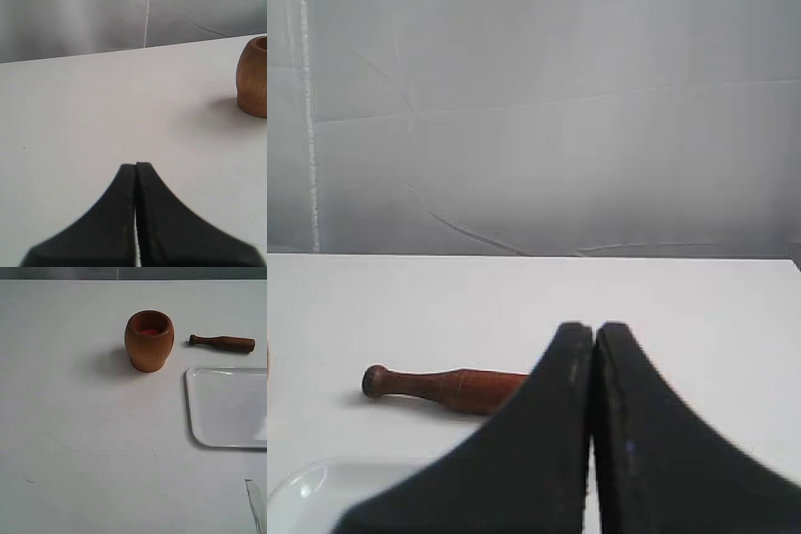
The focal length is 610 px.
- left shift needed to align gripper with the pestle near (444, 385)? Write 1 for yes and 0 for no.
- 1
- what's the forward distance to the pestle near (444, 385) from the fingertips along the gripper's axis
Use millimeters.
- 286 mm.
